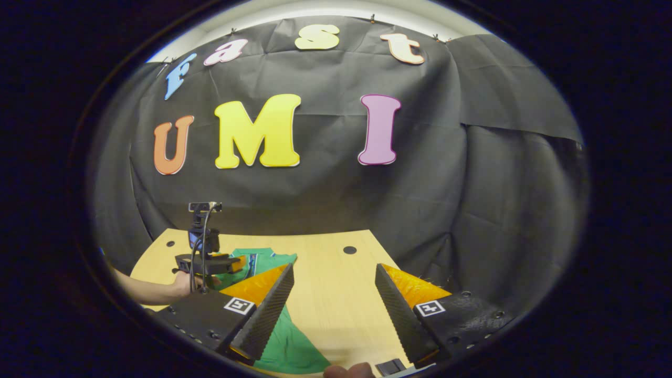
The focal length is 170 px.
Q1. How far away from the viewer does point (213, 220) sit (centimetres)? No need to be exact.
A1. 58 centimetres.

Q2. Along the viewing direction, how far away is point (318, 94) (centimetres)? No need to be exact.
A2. 52 centimetres.

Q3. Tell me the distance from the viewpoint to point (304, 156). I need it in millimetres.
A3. 571 millimetres.

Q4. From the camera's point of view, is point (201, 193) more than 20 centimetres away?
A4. Yes.

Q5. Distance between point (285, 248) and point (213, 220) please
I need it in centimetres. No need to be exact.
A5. 36 centimetres.

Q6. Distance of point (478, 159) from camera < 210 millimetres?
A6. No.

